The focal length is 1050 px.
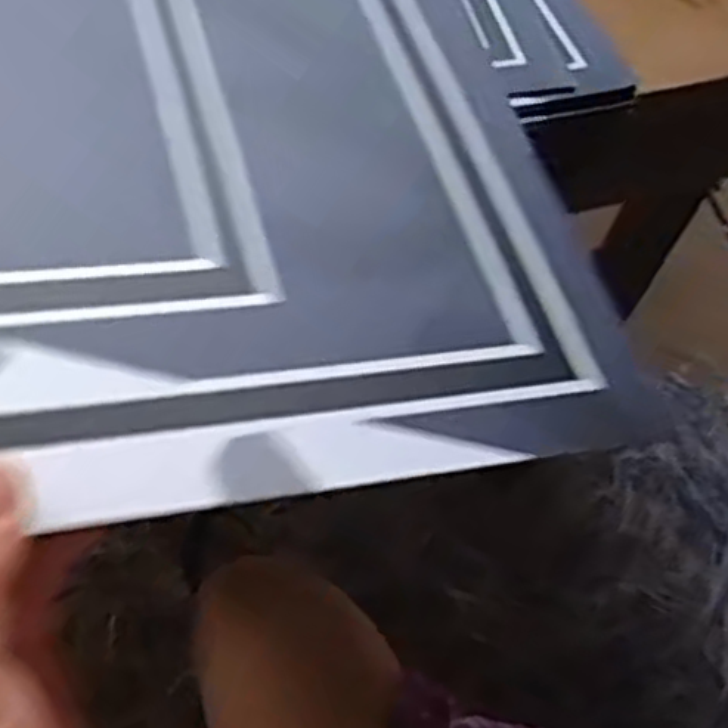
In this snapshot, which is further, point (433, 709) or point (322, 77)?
point (433, 709)

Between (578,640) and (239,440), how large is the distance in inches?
42.92

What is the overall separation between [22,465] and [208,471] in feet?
0.151

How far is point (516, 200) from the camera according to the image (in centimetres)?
34.2

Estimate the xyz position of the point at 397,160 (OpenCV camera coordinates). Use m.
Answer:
(0.011, -0.066, 0.340)

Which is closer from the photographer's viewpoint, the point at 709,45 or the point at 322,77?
the point at 322,77

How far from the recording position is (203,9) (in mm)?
363

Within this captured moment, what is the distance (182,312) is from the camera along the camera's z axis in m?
0.287

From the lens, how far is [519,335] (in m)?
0.311

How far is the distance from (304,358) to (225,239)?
0.147 feet

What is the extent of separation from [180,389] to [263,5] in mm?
163

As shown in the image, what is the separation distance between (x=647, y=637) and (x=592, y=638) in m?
0.060

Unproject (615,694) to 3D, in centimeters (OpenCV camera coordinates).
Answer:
(27.7, 36.9, 124.9)

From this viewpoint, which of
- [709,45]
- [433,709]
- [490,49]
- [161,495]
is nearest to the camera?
[161,495]

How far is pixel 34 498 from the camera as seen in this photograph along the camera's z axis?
0.245 m

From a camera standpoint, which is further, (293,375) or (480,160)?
(480,160)

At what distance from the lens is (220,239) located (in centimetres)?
30.4

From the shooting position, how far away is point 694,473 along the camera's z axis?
135.3cm

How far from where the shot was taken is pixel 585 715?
1.243 meters

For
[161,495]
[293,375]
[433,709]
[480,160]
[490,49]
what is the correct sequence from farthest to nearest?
1. [433,709]
2. [490,49]
3. [480,160]
4. [293,375]
5. [161,495]

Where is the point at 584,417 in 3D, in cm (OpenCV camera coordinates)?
(6.0, 1.4, 30.2)

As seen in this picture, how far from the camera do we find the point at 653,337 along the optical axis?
1.509m

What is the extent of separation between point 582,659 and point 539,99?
0.924 meters
